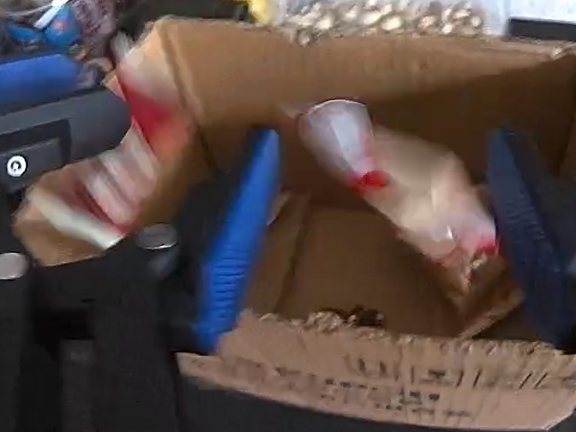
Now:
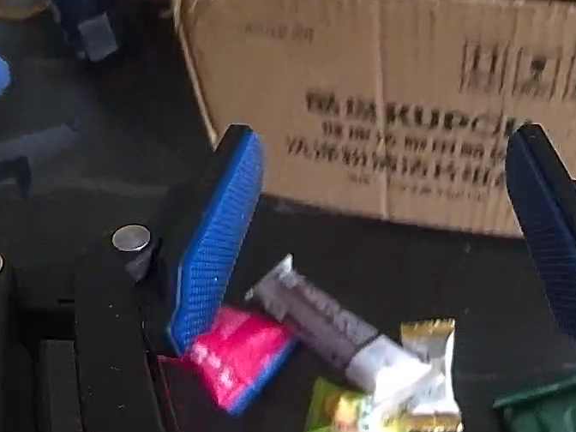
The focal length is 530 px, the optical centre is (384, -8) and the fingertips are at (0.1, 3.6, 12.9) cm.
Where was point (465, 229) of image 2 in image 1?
[389, 420]
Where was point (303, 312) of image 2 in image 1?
out of view
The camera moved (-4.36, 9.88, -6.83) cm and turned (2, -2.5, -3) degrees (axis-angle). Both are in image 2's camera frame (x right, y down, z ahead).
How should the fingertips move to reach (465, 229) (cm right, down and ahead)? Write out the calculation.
Same point in image 1: (389, 420)
Lens distortion: too large to triangulate
Depth: about 26.6 cm
Right of the camera: about 4.4 cm
Down from the camera: about 12.9 cm
Offset = (right, down, depth) - fingertips = (4.4, 12.9, 26.6) - (0.1, 3.6, 12.9) = (4.3, 9.3, 13.7) cm
Between the fingers? no
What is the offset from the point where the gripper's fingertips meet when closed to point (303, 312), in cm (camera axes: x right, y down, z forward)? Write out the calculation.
Same point in image 1: out of view, so can't triangulate
Depth: about 21.9 cm
Right of the camera: about -3.9 cm
Down from the camera: about 15.4 cm
Offset = (right, down, depth) - fingertips = (-3.9, 15.4, 21.9) - (0.1, 3.6, 12.9) = (-4.0, 11.8, 9.0) cm
Between the fingers? no
